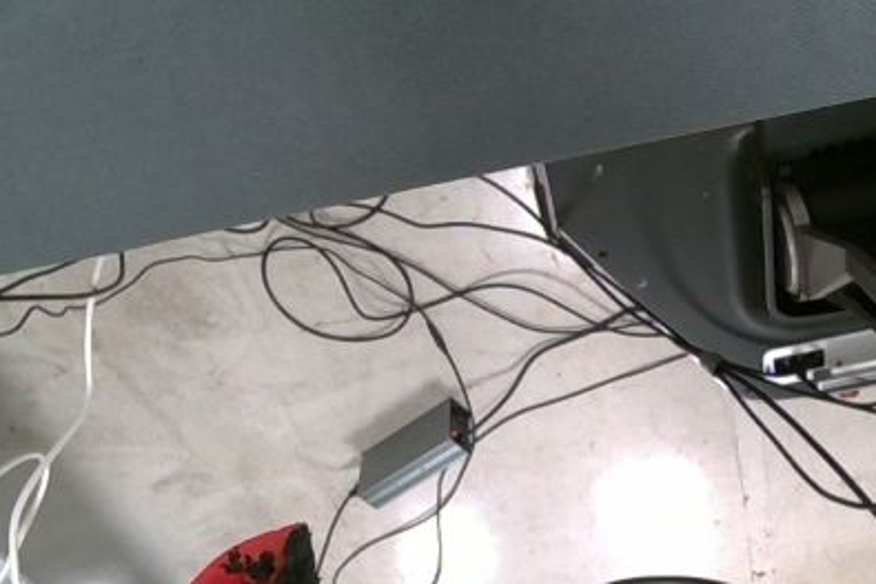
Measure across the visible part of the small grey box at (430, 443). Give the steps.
Actual size ~ 23.6 cm
Endpoints: (358, 486), (469, 420)
Apparent size = sqrt((469 - 358)**2 + (486 - 420)**2) = 129 px
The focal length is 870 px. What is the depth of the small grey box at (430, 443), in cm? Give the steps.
Depth = focal length * actual size / apparent size = 870 * 23.6 / 129 = 159.2 cm
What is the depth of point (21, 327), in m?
1.324
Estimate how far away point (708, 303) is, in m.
1.015
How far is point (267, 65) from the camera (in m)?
0.197
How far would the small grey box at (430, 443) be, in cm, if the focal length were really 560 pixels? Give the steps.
Depth = focal length * actual size / apparent size = 560 * 23.6 / 129 = 102.4 cm
